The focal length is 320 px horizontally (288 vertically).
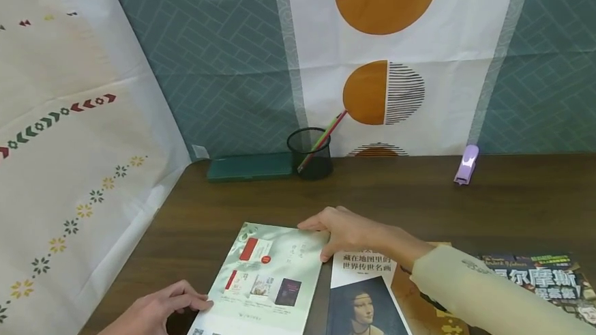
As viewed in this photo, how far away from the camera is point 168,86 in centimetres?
64.8

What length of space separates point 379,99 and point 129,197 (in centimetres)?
55.0

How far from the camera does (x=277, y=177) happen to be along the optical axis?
711 millimetres

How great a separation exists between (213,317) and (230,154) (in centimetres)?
41.8

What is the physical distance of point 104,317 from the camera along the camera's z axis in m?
0.52

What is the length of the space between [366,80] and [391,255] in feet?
1.18

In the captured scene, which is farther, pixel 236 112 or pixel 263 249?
pixel 236 112

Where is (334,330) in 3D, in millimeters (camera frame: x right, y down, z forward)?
(52, 256, 442)

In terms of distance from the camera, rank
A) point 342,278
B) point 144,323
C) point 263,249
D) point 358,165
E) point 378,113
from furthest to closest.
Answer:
1. point 358,165
2. point 378,113
3. point 263,249
4. point 342,278
5. point 144,323

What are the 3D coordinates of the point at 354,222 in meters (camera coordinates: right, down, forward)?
(0.083, 0.088, 0.462)

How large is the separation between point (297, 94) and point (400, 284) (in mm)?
417

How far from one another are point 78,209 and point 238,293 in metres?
0.32

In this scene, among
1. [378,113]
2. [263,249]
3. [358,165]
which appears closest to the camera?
[263,249]

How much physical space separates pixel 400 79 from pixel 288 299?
0.46 metres

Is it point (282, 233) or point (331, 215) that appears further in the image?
point (282, 233)

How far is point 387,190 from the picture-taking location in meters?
0.65

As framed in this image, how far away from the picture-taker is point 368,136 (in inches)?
27.00

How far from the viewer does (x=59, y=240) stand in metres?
0.52

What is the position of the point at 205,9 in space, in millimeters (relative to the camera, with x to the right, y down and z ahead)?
(-140, -267, 511)

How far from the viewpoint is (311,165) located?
2.312 ft

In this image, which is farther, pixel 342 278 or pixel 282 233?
pixel 282 233

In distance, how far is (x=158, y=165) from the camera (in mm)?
732

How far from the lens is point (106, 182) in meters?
0.63
